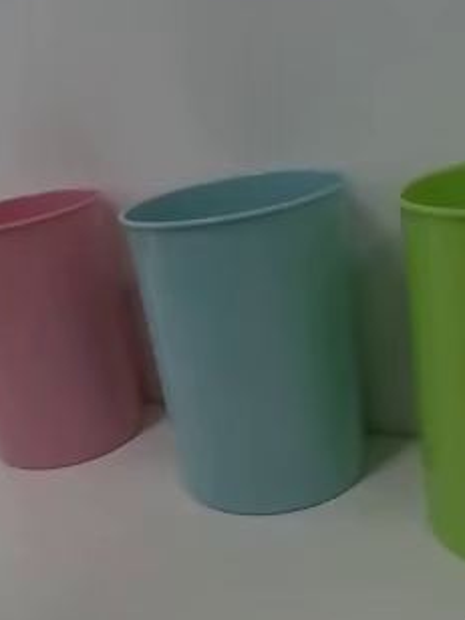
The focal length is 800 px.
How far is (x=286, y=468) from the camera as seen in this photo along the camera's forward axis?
0.566 meters

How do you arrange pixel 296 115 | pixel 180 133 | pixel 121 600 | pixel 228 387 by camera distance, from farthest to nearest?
pixel 180 133, pixel 296 115, pixel 228 387, pixel 121 600

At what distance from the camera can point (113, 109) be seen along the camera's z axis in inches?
28.27

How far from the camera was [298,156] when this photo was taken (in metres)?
0.641

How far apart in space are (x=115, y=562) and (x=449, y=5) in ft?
1.422

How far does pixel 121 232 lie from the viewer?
76.0 cm

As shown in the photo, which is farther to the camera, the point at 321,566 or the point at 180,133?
the point at 180,133

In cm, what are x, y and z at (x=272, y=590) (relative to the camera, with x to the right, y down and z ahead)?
(2.6, 17.9, 49.0)

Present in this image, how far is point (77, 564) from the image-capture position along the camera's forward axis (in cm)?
54.6

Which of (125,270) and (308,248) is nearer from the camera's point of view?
(308,248)

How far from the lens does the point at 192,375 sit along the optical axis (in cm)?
55.9

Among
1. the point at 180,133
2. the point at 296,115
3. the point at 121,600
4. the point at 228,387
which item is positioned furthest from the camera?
the point at 180,133

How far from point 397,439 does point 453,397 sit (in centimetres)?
20.5

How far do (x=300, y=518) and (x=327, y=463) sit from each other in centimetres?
4.4

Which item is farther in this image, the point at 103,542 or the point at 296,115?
the point at 296,115

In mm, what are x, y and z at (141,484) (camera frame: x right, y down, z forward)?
(-75, 145, 647)

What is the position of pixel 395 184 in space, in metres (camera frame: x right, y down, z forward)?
(0.118, -0.089, 0.608)

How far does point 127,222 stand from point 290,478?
21.4 centimetres

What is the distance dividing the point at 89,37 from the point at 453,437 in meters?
0.462

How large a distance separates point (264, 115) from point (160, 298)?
18.8 cm

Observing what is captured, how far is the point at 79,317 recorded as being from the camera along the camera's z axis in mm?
678

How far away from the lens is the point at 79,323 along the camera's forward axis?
679 millimetres

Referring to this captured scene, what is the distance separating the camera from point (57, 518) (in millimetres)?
614
